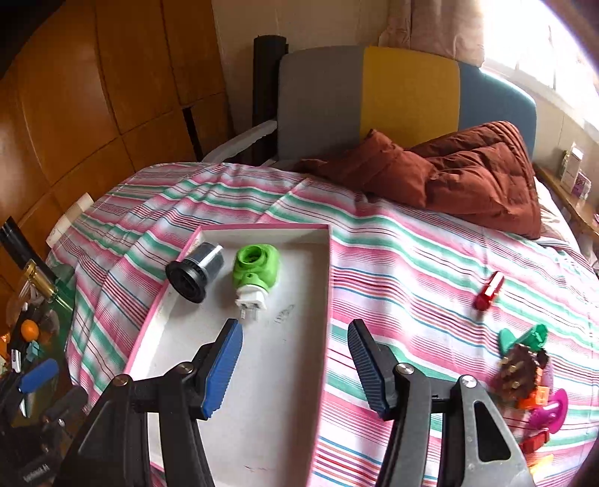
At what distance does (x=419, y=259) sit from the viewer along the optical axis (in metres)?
0.27

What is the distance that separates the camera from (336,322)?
0.740ft

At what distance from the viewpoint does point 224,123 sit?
3.964ft

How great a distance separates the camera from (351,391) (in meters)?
0.17

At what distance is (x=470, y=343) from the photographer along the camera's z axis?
0.616 feet

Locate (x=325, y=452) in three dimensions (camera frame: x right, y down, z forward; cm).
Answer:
(2.5, 15.5, 13.8)

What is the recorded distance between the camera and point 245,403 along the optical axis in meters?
0.17

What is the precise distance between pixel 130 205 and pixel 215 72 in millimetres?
1090

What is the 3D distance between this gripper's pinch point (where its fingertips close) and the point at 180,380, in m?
0.08

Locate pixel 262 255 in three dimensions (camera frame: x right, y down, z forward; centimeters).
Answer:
(-3.3, -0.6, 23.9)

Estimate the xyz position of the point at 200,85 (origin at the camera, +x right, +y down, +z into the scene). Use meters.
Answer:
(-0.524, -0.983, 0.930)

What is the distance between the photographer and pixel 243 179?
456 mm

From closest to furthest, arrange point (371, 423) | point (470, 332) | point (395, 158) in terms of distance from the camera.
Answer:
point (371, 423) < point (470, 332) < point (395, 158)

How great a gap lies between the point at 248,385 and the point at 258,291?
0.09 meters

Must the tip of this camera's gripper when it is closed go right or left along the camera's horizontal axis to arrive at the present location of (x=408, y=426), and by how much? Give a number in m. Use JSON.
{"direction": "right", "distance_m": 0.031}

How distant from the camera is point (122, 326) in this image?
241mm

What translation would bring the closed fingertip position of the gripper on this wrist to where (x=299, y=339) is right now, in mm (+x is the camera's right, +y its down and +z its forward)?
(4, 39, 85)

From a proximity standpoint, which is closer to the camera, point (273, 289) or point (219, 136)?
point (273, 289)

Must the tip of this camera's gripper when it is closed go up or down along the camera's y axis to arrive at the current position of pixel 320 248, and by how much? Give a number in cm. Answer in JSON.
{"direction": "up", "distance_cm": 5.3}

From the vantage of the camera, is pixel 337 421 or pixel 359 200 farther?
pixel 359 200

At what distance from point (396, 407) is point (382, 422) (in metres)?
0.13

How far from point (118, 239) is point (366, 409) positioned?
0.53 meters

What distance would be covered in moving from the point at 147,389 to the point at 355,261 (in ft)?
0.85

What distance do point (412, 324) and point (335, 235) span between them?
6.39 inches

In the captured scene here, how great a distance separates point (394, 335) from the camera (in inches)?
7.73

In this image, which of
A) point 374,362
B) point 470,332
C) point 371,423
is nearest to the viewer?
point 374,362
